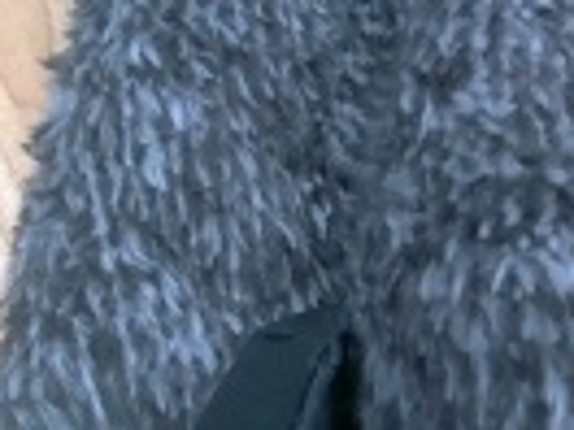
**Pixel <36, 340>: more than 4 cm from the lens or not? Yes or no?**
yes

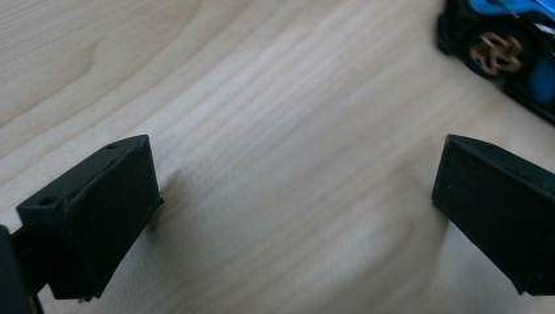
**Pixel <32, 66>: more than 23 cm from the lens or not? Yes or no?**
no

